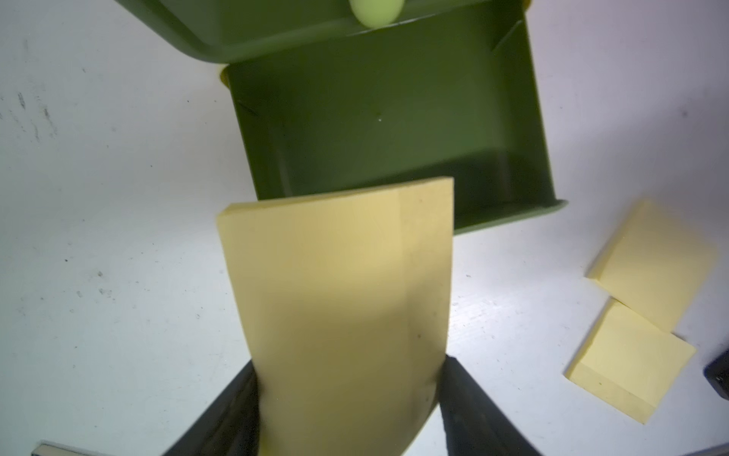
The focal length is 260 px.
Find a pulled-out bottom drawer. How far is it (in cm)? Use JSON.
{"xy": [394, 130], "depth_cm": 21.4}
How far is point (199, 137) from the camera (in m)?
0.224
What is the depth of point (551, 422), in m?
0.231
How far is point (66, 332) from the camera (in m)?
0.240
